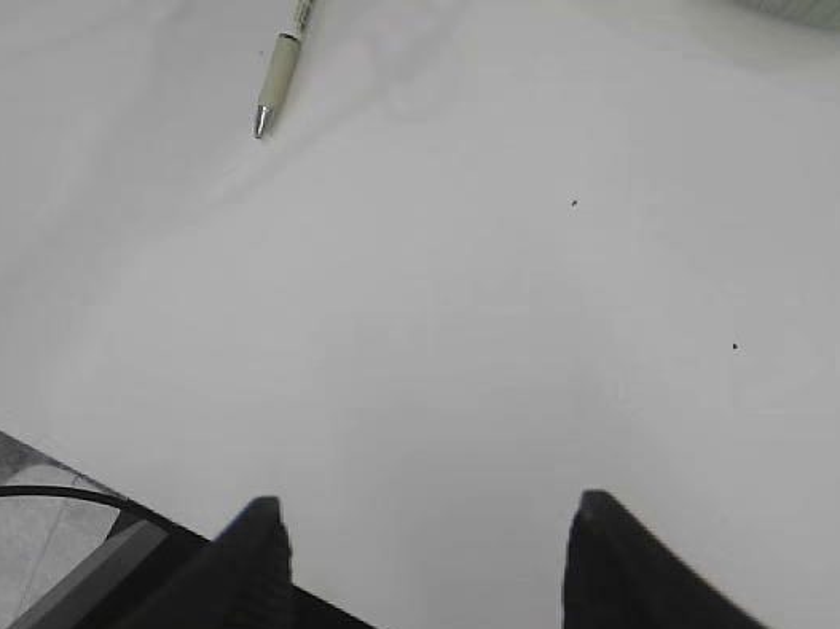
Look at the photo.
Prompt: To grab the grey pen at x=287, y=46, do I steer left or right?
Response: Left.

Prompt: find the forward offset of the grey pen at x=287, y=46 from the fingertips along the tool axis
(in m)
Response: Roughly 0.346m.

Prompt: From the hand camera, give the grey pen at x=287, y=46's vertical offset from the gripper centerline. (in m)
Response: Up 0.048m.

